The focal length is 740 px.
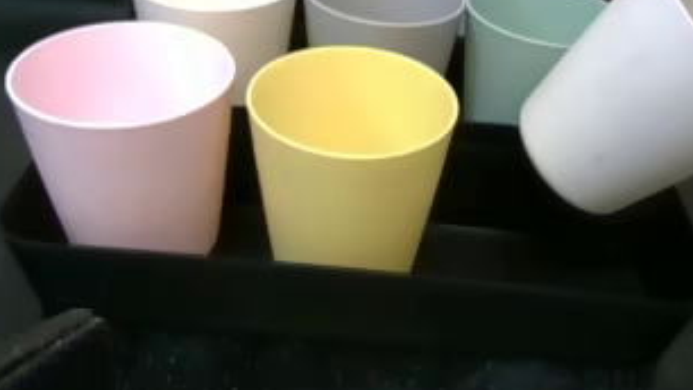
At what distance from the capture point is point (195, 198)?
0.889 ft

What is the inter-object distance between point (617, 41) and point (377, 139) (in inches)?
4.12

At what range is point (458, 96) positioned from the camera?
0.368 m

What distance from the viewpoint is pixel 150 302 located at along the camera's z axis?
277 millimetres

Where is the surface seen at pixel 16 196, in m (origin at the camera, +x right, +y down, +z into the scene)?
(-0.118, 0.000, 0.278)

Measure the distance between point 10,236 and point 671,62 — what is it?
8.83 inches

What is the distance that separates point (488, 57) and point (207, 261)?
0.154 meters

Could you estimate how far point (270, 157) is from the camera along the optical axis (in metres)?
0.248

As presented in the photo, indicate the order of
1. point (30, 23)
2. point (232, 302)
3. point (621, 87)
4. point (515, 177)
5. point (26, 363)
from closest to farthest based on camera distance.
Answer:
point (26, 363) → point (621, 87) → point (232, 302) → point (515, 177) → point (30, 23)

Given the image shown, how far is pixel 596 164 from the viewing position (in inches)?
9.96

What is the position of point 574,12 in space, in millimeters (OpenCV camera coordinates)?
(114, -91, 354)

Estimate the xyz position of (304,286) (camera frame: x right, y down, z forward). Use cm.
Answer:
(-1.4, 3.2, 26.2)

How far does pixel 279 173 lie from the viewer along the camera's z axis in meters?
0.249

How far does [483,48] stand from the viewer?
32.4 cm

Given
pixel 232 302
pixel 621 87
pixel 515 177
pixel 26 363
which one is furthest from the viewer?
pixel 515 177

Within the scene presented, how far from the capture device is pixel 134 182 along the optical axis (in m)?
0.252

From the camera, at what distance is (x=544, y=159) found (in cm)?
26.8

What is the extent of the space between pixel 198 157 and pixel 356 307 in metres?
0.076

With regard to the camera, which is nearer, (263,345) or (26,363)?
(26,363)

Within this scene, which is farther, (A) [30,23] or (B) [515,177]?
(A) [30,23]

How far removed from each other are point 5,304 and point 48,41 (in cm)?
10.0

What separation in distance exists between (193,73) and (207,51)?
0.013 meters

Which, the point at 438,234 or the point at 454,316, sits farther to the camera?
the point at 438,234
